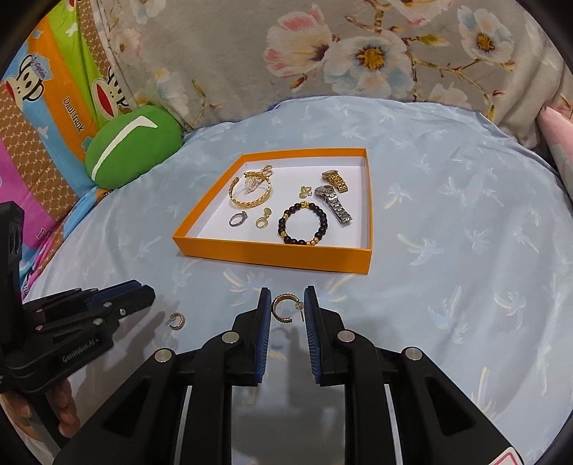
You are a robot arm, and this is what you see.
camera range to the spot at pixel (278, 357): 148 mm
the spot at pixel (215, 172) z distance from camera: 403 mm
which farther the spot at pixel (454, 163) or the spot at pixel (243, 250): The spot at pixel (454, 163)
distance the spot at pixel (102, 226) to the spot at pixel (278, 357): 484 mm
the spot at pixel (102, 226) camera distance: 371 mm
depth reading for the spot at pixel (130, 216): 362 mm
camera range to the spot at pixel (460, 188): 230 mm
